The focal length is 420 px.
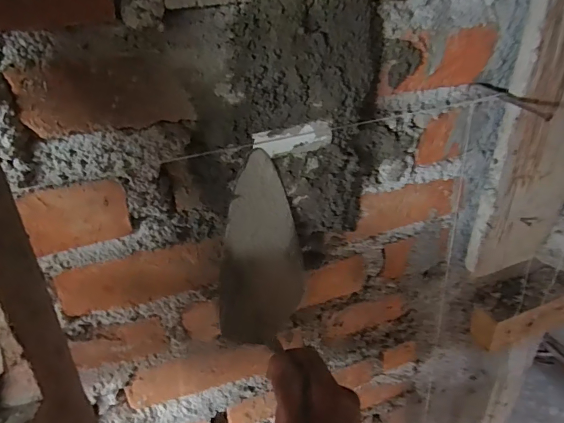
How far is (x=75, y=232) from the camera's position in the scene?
325mm

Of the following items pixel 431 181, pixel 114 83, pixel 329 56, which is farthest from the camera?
pixel 431 181

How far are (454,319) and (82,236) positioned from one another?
489mm

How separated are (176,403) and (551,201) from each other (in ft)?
1.618

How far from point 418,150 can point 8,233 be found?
34.5 cm

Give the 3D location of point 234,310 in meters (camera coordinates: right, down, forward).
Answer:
(-0.040, 0.082, 0.349)

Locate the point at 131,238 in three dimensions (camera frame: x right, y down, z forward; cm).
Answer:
(-12.7, 2.2, 35.1)

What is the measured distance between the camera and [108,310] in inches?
14.87

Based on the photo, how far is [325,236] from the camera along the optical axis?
425 mm

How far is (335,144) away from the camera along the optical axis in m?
0.346

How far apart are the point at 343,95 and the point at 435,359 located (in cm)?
46.3

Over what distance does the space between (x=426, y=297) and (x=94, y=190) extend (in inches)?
16.44

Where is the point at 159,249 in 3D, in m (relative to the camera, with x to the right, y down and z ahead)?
(-0.107, 0.032, 0.360)

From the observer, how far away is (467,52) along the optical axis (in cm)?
37.6

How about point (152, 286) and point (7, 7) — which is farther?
point (152, 286)

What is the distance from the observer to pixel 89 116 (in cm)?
28.6

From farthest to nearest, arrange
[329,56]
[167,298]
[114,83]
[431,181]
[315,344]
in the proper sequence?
[315,344] > [431,181] > [167,298] > [329,56] > [114,83]

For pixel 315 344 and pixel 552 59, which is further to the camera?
pixel 315 344

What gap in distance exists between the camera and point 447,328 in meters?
0.592

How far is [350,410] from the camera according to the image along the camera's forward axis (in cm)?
33.4

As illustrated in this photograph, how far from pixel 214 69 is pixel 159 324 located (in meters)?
0.247

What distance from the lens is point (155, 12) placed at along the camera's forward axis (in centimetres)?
27.0

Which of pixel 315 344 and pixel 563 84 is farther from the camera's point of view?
pixel 315 344
